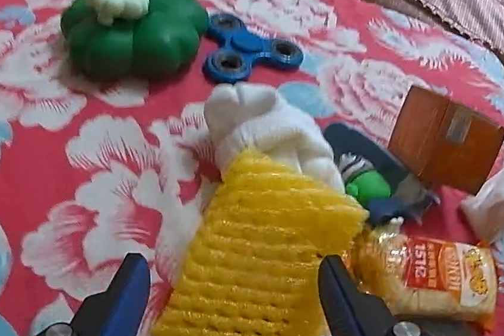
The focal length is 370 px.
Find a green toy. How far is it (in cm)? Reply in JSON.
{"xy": [130, 37], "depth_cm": 18.9}
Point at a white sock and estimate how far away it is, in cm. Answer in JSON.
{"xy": [267, 132], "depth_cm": 15.0}
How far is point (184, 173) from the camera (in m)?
0.17
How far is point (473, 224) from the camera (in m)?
0.19
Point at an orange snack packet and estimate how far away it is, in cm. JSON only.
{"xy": [427, 280], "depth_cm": 14.3}
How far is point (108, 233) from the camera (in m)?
0.15
